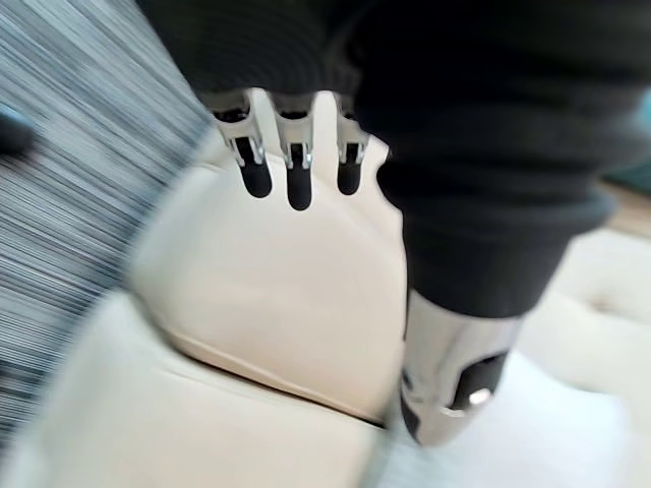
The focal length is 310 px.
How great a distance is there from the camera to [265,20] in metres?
0.057

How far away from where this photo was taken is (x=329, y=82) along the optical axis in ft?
0.220

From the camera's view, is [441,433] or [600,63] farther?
[441,433]

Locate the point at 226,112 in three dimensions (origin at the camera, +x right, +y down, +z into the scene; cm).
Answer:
(-4.2, -5.4, 11.9)

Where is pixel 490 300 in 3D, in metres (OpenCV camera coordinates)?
(0.031, 0.010, 0.061)

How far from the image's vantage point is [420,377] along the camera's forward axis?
3.25 inches

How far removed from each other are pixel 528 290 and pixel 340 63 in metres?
0.058

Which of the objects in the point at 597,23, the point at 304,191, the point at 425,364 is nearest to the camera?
the point at 597,23

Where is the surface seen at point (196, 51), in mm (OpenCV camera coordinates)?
(-30, -44, 67)

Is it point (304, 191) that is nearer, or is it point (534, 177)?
point (534, 177)

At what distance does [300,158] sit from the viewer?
16.3 cm

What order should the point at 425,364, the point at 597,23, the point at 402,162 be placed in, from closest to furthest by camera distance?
the point at 597,23, the point at 402,162, the point at 425,364

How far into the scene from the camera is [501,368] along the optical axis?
2.98 inches

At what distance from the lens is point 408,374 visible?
8.7 cm

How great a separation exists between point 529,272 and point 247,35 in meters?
0.072

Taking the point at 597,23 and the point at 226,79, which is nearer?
the point at 597,23

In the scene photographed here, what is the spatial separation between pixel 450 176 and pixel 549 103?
0.054ft

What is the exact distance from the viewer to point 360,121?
2.38 inches

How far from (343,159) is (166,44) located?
0.341 feet

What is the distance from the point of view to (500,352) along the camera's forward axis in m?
0.071

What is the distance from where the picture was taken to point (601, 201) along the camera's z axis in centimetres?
5.4

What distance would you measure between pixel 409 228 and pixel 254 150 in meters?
0.108

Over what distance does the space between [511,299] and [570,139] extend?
3.1cm
